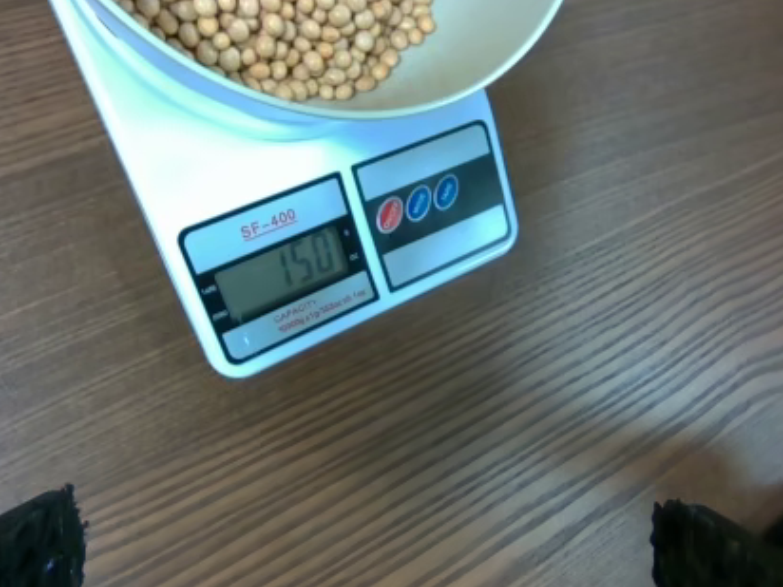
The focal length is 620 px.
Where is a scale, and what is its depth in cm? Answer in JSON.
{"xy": [320, 215], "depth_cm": 24.3}
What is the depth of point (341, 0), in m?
0.201
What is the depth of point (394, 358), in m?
0.283
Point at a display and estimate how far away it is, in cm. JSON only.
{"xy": [270, 280], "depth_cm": 23.9}
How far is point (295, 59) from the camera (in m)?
0.202
